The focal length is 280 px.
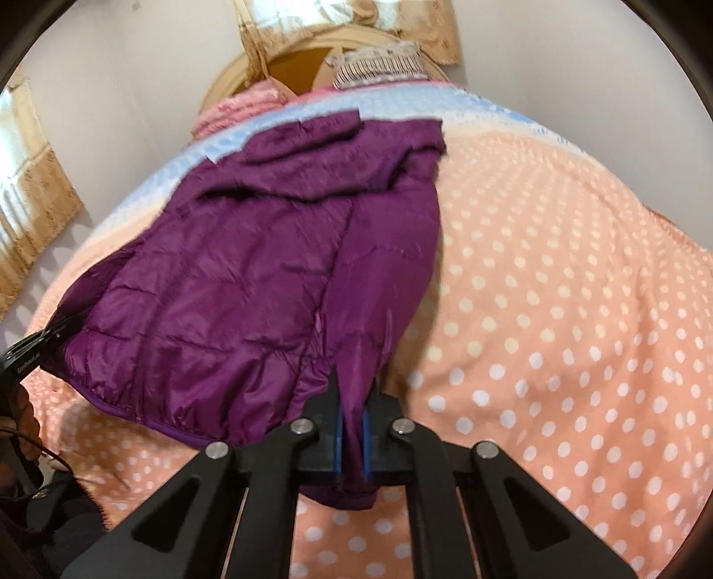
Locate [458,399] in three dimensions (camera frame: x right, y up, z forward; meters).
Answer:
(0.051, -0.044, 0.115)

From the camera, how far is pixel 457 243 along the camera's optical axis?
174mm

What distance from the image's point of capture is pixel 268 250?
8.51 inches

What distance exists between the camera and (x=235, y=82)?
51.71 inches

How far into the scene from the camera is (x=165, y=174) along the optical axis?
76.0cm

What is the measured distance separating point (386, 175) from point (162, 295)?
0.234 meters

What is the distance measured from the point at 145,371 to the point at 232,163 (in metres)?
0.374

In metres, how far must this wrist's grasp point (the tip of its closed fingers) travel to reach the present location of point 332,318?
0.035

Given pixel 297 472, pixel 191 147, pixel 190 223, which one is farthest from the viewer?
pixel 191 147

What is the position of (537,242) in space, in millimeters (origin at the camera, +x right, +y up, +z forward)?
(135, 44, 158)

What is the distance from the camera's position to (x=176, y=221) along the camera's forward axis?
306 millimetres

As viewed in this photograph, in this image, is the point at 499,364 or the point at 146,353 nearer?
the point at 499,364

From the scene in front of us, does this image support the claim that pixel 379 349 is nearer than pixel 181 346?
Yes

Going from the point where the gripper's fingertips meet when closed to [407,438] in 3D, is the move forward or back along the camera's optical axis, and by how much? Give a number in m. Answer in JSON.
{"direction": "back", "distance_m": 0.059}

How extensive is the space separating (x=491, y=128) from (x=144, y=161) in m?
2.516

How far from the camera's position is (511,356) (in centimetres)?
11.8

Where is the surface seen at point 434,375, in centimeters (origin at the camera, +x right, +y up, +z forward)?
(4.1, -3.4, 12.3)

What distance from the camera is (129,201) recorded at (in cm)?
70.4

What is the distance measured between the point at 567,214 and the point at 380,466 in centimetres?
23.8

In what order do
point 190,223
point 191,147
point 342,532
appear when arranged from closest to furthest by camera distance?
point 342,532 < point 190,223 < point 191,147

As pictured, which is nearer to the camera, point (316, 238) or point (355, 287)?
point (355, 287)

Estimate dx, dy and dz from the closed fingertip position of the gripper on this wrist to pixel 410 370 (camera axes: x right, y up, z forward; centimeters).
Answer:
(2.9, 0.4, -0.2)

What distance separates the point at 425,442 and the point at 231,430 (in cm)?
11.4

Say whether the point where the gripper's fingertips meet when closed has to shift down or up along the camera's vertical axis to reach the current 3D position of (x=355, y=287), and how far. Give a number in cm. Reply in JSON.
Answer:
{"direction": "up", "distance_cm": 4.6}

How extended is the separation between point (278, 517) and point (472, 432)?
97 mm

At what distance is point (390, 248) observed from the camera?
160mm

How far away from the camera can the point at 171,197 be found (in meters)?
0.362
